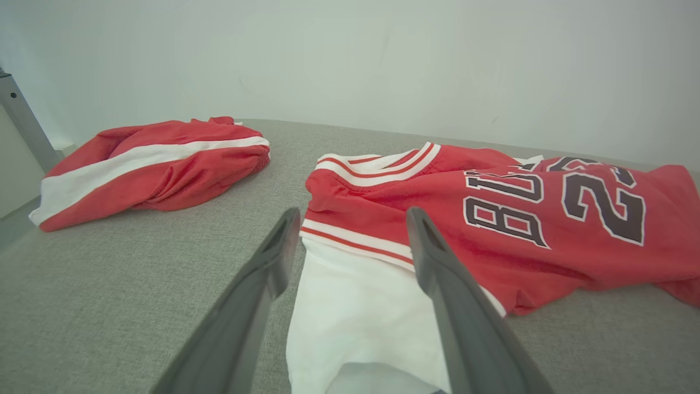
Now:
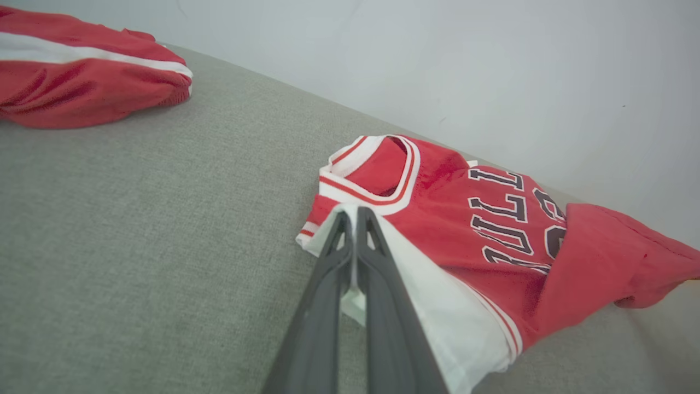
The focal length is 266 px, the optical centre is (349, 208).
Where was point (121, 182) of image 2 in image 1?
[236, 241]
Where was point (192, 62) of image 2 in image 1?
[264, 130]
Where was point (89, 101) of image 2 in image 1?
[204, 183]
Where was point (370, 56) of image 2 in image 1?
[410, 79]
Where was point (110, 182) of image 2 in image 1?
[229, 242]
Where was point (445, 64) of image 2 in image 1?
[488, 65]
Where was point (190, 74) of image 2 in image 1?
[267, 143]
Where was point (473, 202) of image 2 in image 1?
moved
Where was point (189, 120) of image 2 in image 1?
[273, 180]
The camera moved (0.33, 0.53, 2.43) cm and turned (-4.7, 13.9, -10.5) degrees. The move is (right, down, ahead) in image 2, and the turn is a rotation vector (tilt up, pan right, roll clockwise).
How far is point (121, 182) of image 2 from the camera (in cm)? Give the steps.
Match in image 1: (236, 241)
Lens distortion: too large to triangulate
Estimated depth: about 17.4 cm
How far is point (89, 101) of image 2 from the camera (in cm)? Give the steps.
Match in image 1: (204, 183)
Lens distortion: too large to triangulate
Estimated depth: about 18.1 cm
